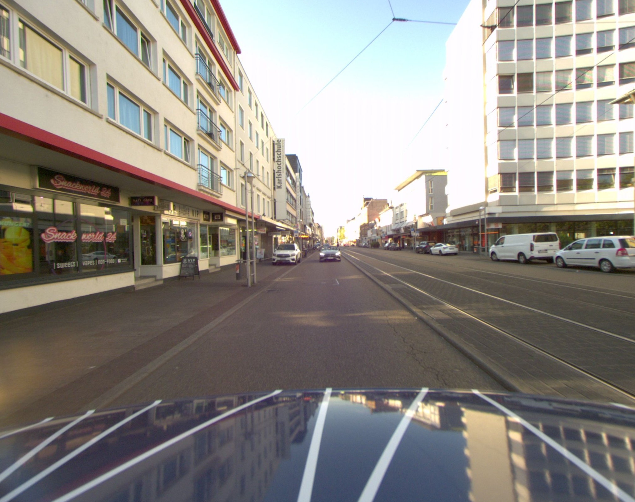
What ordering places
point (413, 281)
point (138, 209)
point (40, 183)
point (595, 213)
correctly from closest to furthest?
point (40, 183)
point (138, 209)
point (413, 281)
point (595, 213)

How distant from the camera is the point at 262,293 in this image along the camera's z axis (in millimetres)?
10031

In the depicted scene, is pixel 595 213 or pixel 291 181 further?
pixel 291 181

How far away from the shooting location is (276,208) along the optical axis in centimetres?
3554

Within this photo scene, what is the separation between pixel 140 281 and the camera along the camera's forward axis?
11.4 metres

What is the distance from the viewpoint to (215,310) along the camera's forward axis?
298 inches

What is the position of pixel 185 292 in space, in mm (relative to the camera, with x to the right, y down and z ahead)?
(-4624, 1464, 10283)

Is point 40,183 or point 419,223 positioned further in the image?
point 419,223

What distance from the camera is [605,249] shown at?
12265 millimetres

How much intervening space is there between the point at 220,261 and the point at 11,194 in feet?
37.4

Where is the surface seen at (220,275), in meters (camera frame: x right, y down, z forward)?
(-5.15, 1.31, 15.46)

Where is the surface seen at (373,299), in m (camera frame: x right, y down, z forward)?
(1.67, 1.42, 8.35)

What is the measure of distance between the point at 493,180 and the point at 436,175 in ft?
63.0

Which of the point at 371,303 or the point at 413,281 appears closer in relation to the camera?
the point at 371,303

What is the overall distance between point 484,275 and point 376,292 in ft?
20.8

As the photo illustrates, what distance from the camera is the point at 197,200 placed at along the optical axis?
11015mm

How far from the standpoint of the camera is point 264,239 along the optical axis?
94.3 ft

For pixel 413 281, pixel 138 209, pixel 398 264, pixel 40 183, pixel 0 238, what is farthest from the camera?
pixel 398 264

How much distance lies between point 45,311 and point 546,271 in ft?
66.7

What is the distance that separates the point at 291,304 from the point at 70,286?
5.57 m

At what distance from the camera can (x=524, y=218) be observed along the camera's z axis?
25297mm

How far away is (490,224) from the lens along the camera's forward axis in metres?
26.4

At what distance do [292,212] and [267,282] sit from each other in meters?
40.9
